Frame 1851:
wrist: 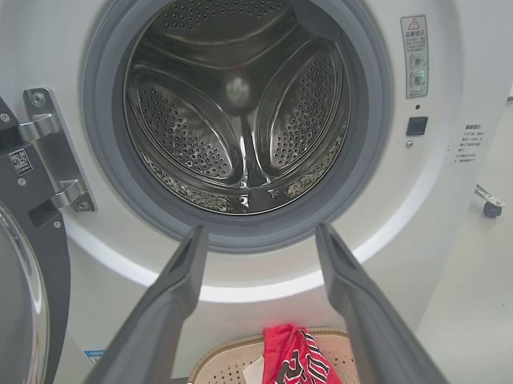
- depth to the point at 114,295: 36.5 centimeters
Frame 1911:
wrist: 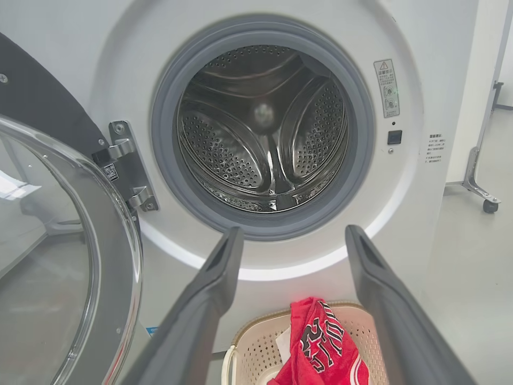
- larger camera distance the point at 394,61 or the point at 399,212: the point at 399,212
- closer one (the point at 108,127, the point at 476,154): the point at 108,127
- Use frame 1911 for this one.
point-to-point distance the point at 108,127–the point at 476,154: 124.1 centimeters
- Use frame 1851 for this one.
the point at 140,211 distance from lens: 32.3 centimeters
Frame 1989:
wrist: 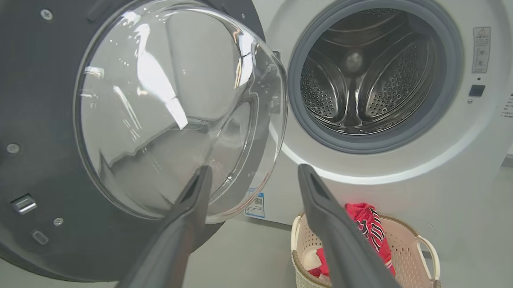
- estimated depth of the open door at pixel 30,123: 14.2 centimeters
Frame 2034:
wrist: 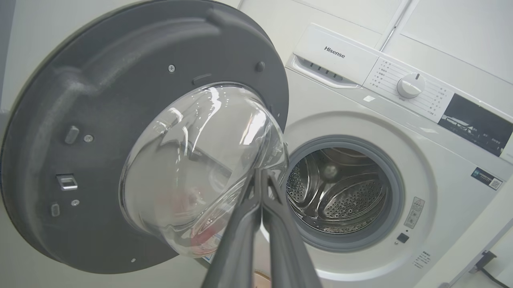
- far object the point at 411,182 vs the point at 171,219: the point at 411,182
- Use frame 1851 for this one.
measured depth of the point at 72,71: 24.3 centimeters
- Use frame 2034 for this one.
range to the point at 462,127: 39.7 centimeters
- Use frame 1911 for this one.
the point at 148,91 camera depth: 34.6 centimeters
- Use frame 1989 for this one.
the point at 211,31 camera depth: 22.4 centimeters
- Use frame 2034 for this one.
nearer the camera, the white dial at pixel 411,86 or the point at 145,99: the point at 145,99
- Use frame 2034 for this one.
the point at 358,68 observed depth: 45.7 centimeters
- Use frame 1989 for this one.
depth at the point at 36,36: 13.4 centimeters
